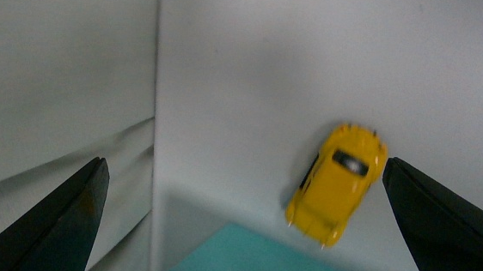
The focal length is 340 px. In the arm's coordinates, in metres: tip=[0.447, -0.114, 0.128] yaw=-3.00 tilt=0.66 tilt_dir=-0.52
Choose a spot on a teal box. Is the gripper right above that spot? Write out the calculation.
Teal box: pixel (237, 258)
Spot straight below the gripper: (349, 88)
Gap right in the image ≈ -0.072 m
Gap up in the image ≈ -0.150 m
Image right, in the arm's axes = (cos(yaw), sin(yaw)) = (cos(-3.00), sin(-3.00)) = (-0.990, -0.141)
Image up, in the arm's axes = (-sin(yaw), cos(yaw)) = (0.141, -0.990)
Move = gap right × image right + gap up × image up = -0.072 × (-0.990, -0.141) + (-0.150) × (0.141, -0.990) = (0.050, 0.159) m
New position = tip + move = (0.447, -0.114) + (0.050, 0.159) = (0.497, 0.045) m
Length of the move = √(0.050² + 0.159²) = 0.167 m
Lined up (within 0.02 m)? 0.167 ≥ 0.02, so no
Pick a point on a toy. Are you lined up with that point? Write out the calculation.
Toy: pixel (350, 162)
Spot straight below the gripper: (349, 88)
Gap right in the image ≈ 0.010 m
Gap up in the image ≈ -0.048 m
Image right, in the arm's axes = (cos(yaw), sin(yaw)) = (cos(-3.00), sin(-3.00)) = (-0.990, -0.141)
Image up, in the arm's axes = (-sin(yaw), cos(yaw)) = (0.141, -0.990)
Move = gap right × image right + gap up × image up = 0.010 × (-0.990, -0.141) + (-0.048) × (0.141, -0.990) = (-0.017, 0.046) m
New position = tip + move = (0.447, -0.114) + (-0.017, 0.046) = (0.430, -0.068) m
Length of the move = √((-0.017)² + 0.046²) = 0.049 m
Lined up (within 0.02 m)? 0.049 ≥ 0.02, so no
